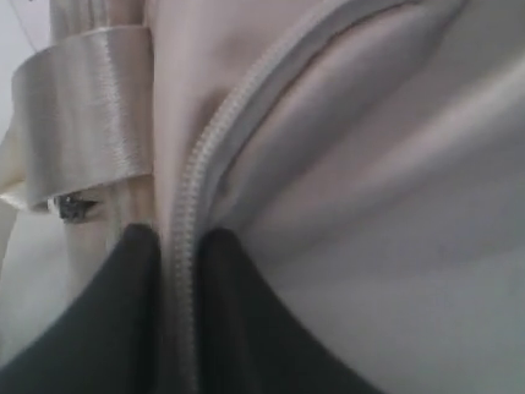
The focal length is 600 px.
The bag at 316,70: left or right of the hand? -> My answer: right.
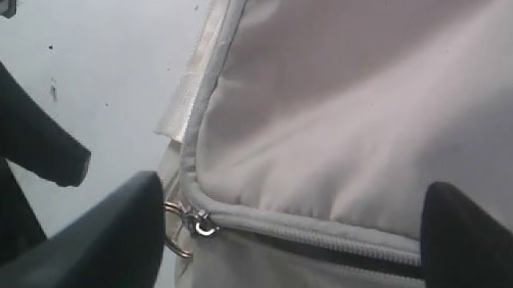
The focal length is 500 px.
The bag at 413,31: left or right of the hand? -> My answer: right.
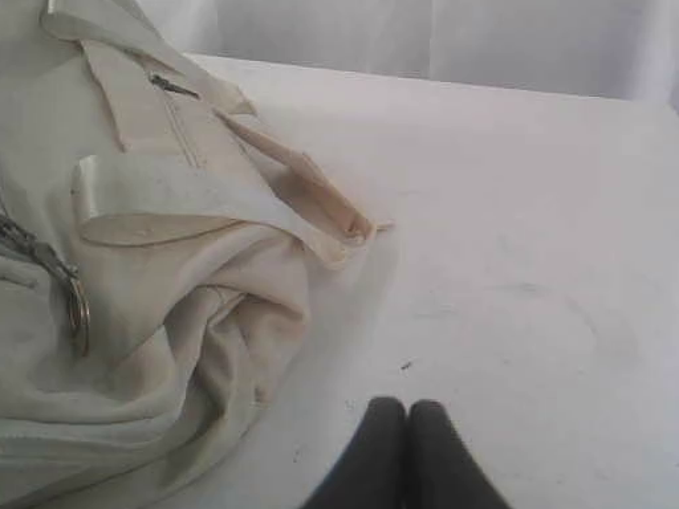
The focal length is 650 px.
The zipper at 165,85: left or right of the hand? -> My answer: left.
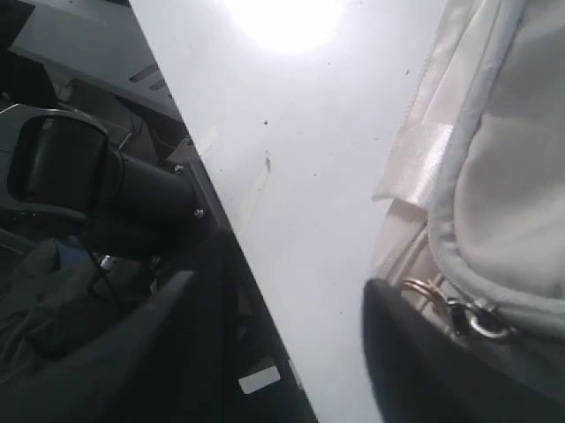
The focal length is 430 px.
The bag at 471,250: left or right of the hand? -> My answer: right.
